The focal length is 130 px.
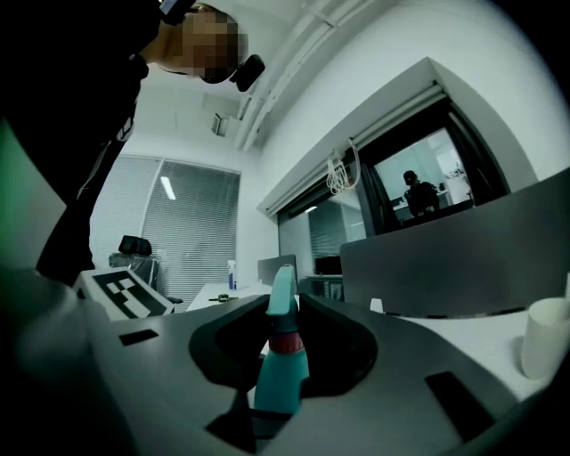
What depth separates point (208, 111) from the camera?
169.1 cm

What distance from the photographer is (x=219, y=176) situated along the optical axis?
174.4 cm

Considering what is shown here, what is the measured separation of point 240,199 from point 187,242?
35.31 inches

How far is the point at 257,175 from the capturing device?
2.053m

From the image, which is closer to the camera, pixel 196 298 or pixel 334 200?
pixel 196 298

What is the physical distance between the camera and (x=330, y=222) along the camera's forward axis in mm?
1439

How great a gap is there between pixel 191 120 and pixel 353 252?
292.5 cm

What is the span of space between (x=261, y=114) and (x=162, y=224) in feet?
6.013

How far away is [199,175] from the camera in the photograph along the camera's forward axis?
1596mm

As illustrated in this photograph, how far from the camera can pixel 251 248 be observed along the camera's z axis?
175.1 cm

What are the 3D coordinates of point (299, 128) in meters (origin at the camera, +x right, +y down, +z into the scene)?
(0.127, -0.953, 1.115)

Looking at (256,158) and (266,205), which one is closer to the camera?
(266,205)

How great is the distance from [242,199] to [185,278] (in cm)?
125.4

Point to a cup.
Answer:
[545, 337]

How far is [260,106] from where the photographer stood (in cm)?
136.4

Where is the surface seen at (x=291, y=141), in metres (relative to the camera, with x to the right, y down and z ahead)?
(0.053, -0.877, 1.218)

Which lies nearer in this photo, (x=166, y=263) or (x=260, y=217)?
(x=166, y=263)

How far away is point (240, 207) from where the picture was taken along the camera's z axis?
5.919ft
